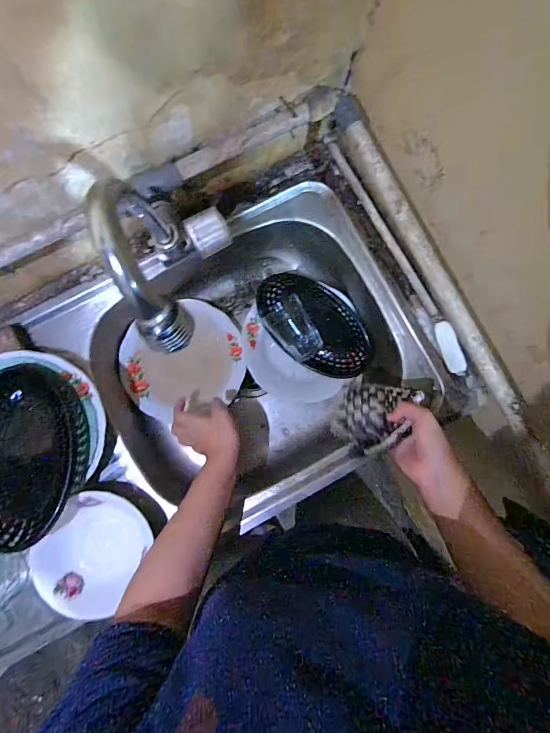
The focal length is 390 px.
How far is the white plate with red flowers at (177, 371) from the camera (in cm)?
68.2
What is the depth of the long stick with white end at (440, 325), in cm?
57.9
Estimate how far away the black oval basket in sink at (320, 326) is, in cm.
66.2
